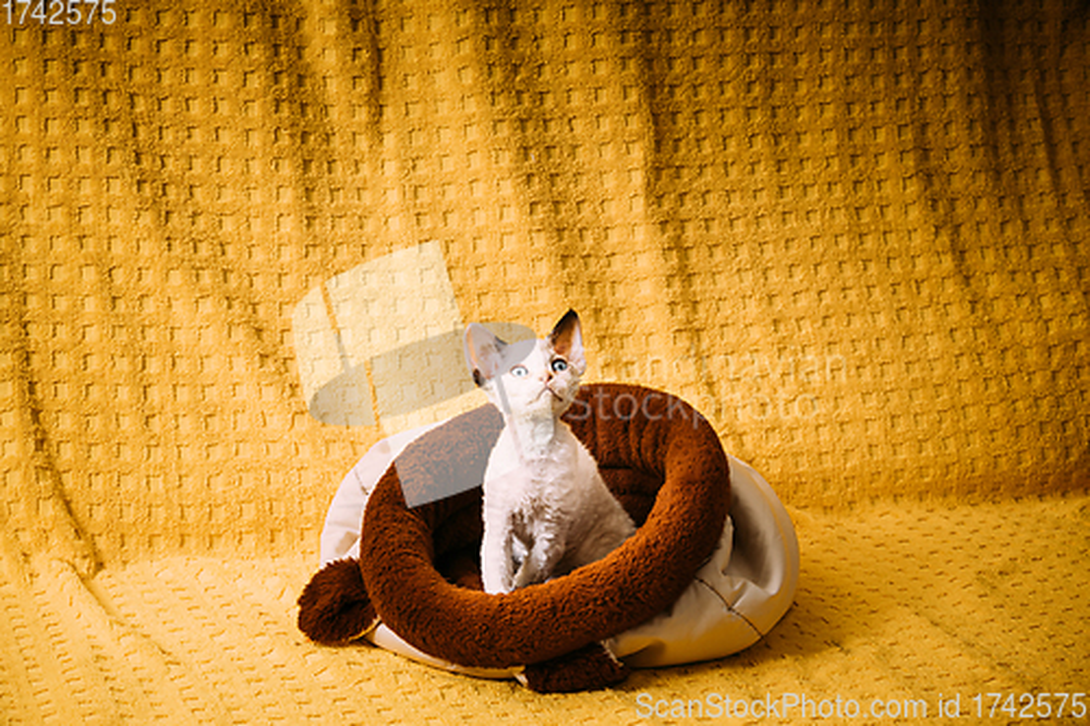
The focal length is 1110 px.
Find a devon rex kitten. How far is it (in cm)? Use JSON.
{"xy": [539, 463], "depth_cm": 93.6}
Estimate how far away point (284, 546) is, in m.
1.267
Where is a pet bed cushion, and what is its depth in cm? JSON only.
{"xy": [607, 598], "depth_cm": 90.8}
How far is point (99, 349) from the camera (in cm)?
125.2
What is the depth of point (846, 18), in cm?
130.6
